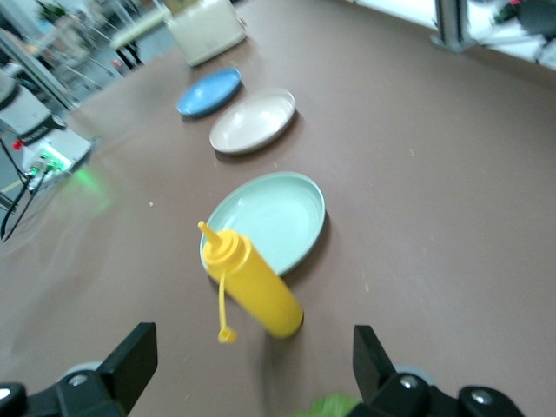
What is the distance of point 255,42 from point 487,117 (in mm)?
863

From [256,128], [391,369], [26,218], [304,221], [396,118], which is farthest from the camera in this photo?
[26,218]

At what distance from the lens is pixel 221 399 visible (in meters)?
0.364

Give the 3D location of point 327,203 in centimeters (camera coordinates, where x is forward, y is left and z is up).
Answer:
(49.1, -7.0, 0.9)

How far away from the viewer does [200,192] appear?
0.654 m

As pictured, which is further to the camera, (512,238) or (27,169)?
(27,169)

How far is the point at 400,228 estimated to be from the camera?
1.351 ft

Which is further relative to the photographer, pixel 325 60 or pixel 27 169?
pixel 27 169

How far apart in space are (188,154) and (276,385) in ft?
1.874

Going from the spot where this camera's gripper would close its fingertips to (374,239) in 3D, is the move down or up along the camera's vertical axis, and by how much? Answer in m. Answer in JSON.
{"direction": "up", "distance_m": 0.023}

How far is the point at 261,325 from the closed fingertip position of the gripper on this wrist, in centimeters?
25.3

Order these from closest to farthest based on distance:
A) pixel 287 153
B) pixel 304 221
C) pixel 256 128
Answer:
pixel 304 221 < pixel 287 153 < pixel 256 128

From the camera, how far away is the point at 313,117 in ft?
2.172

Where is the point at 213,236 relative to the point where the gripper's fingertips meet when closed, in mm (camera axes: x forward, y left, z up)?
(128, 47, 37)

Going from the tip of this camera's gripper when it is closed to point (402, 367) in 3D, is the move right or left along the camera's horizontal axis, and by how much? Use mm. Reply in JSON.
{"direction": "right", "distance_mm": 125}

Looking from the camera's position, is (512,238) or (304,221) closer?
(512,238)

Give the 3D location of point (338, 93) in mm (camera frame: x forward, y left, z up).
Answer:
(683, -118, 237)

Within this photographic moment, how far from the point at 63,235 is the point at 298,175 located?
59.7 cm

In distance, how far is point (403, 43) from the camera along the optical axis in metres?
0.708

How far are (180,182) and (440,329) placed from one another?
1.846 feet

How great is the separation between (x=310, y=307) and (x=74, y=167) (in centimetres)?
97.2

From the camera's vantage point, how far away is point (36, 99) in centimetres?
97.8

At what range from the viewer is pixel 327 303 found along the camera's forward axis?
0.387 m

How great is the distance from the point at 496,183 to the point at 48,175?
1170mm

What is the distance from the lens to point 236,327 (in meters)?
0.417

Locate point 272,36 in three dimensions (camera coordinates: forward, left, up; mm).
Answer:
(1088, 25, 566)

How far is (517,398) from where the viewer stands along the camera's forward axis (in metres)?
0.264
